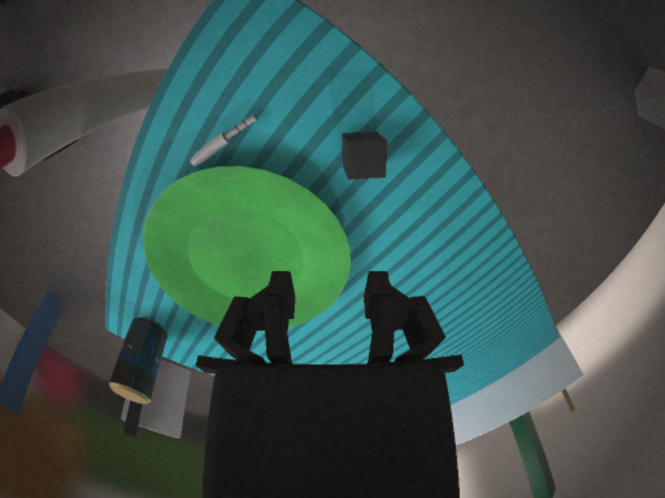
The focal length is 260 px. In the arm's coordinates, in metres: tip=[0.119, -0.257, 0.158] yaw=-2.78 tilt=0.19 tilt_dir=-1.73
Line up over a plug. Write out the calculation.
Plug: pixel (221, 140)
Going straight down, the gripper lands at: (317, 188)
Gap right in the image ≈ -0.074 m
Gap up in the image ≈ 0.055 m
Image right, in the arm's axes = (cos(yaw), sin(yaw)) = (cos(-2.78), sin(-2.78)) = (-0.935, -0.354)
Image up, in the arm's axes = (-sin(yaw), cos(yaw)) = (0.354, -0.935)
Move = gap right · image right + gap up · image up = -0.074 · (-0.935, -0.354) + 0.055 · (0.354, -0.935) = (0.089, -0.025) m
New position = tip + move = (0.119, -0.257) + (0.089, -0.025) = (0.208, -0.282) m
Length of the move = √(0.089² + (-0.025)²) = 0.092 m
Already lined up (within 0.02 m)? 0.092 ≥ 0.02, so no
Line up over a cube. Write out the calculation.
Cube: pixel (364, 154)
Going straight down, the gripper lands at: (317, 188)
Gap right in the image ≈ 0.034 m
Gap up in the image ≈ 0.041 m
Image right, in the arm's axes = (cos(yaw), sin(yaw)) = (cos(-2.78), sin(-2.78)) = (-0.935, -0.354)
Image up, in the arm's axes = (-sin(yaw), cos(yaw)) = (0.354, -0.935)
Move = gap right · image right + gap up · image up = 0.034 · (-0.935, -0.354) + 0.041 · (0.354, -0.935) = (-0.017, -0.050) m
New position = tip + move = (0.119, -0.257) + (-0.017, -0.050) = (0.102, -0.307) m
Length of the move = √((-0.017)² + (-0.050)²) = 0.053 m
Already lined up (within 0.02 m)? 0.053 ≥ 0.02, so no
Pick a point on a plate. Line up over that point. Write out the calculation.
Plate: pixel (243, 240)
Going straight down, the gripper lands at: (317, 188)
Gap right in the image ≈ -0.076 m
Gap up in the image ≈ -0.048 m
Image right, in the arm's axes = (cos(yaw), sin(yaw)) = (cos(-2.78), sin(-2.78)) = (-0.935, -0.354)
Image up, in the arm's axes = (-sin(yaw), cos(yaw)) = (0.354, -0.935)
Move = gap right · image right + gap up · image up = -0.076 · (-0.935, -0.354) + (-0.048) · (0.354, -0.935) = (0.054, 0.072) m
New position = tip + move = (0.119, -0.257) + (0.054, 0.072) = (0.173, -0.185) m
Length of the move = √(0.054² + 0.072²) = 0.090 m
Already lined up (within 0.02 m)? 0.090 ≥ 0.02, so no
